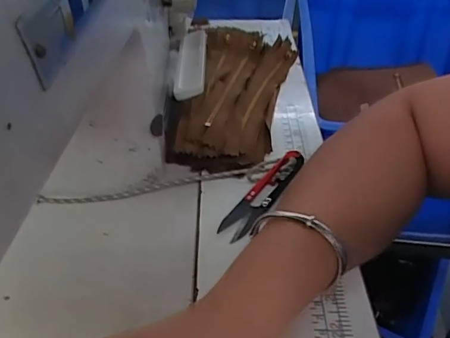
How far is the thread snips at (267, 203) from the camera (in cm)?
36.2
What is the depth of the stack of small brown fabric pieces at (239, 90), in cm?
47.4
